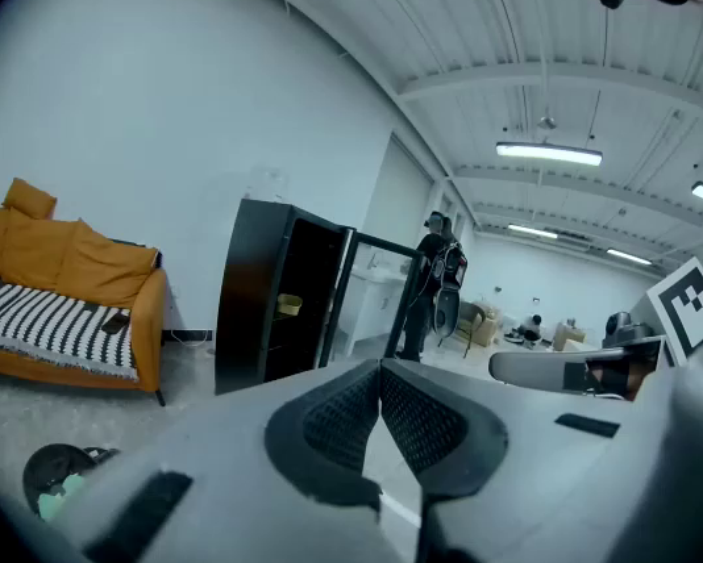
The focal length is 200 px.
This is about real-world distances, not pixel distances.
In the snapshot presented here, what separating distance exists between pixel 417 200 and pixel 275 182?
2405 millimetres

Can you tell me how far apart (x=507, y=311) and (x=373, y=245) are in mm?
5098

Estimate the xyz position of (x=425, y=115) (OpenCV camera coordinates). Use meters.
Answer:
(0.886, -2.094, 1.887)

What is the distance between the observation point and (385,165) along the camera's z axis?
2.138 meters

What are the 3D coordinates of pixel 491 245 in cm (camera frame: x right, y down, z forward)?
(364.5, -90.6, 436.5)

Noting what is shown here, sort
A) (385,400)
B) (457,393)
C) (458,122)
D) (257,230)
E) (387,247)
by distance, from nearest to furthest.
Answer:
(457,393) → (385,400) → (257,230) → (387,247) → (458,122)

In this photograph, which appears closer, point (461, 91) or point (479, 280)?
point (461, 91)

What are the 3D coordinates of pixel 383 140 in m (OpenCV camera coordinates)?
(0.322, -1.555, 1.848)

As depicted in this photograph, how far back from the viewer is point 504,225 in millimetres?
3971

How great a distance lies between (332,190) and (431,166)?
1994mm

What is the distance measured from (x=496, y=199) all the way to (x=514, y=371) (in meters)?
4.688

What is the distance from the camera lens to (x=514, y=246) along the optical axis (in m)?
4.033

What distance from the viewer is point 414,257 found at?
3.047 feet

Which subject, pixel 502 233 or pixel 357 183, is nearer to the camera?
pixel 357 183

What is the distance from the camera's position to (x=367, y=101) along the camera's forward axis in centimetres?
153.0

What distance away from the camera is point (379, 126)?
1746 mm

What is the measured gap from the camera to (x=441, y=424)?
6.3cm

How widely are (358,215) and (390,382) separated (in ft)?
6.526

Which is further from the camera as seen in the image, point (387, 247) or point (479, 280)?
point (479, 280)

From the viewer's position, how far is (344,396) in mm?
83

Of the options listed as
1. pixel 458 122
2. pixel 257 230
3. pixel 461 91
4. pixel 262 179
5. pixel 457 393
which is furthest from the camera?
pixel 458 122

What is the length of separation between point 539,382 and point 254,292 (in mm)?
747

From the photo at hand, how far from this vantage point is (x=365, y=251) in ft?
3.022
